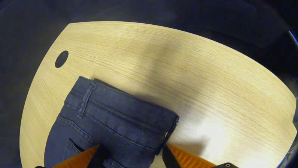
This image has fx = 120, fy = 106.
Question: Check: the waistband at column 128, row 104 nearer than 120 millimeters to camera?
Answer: No.

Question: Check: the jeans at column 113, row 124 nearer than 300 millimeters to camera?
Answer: Yes.

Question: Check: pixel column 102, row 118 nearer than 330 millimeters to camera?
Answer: Yes.

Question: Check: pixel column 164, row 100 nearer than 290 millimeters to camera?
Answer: Yes.

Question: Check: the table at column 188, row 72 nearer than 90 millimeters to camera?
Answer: No.

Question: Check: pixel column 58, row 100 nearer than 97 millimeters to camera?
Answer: No.

